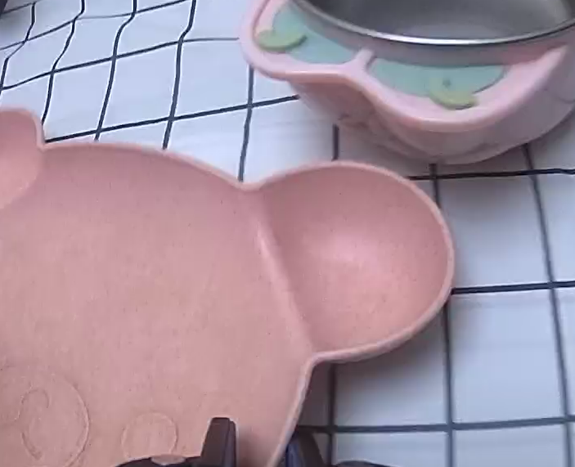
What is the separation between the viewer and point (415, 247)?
17.4cm

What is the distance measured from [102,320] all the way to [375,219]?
0.093 metres

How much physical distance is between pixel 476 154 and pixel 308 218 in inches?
2.24

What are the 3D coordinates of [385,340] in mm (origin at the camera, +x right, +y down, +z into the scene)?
(26, 28, 156)

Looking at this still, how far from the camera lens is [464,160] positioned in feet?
0.691

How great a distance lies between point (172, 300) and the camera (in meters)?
0.188

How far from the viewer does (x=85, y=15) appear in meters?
0.343

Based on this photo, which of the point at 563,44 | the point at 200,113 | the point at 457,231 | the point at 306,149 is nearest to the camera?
the point at 563,44

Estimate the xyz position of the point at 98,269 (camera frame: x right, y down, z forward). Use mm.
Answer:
(-64, 11, 198)

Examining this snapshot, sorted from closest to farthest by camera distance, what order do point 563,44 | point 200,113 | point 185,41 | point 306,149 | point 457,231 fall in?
1. point 563,44
2. point 457,231
3. point 306,149
4. point 200,113
5. point 185,41

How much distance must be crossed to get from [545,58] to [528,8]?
74 millimetres

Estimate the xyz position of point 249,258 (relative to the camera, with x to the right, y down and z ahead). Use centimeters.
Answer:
(-1.2, 0.7, 18.4)

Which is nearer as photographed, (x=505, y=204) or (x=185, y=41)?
(x=505, y=204)

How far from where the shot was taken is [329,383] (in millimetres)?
198

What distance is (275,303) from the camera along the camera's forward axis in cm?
17.6

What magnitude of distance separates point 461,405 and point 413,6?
0.522 feet

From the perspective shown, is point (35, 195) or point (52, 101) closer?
point (35, 195)

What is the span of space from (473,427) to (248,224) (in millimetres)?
96

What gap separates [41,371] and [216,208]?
81 millimetres

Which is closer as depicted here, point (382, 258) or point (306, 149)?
point (382, 258)

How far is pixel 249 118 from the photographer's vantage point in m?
0.267

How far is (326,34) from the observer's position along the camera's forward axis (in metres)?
0.187

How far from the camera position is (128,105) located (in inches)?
11.38
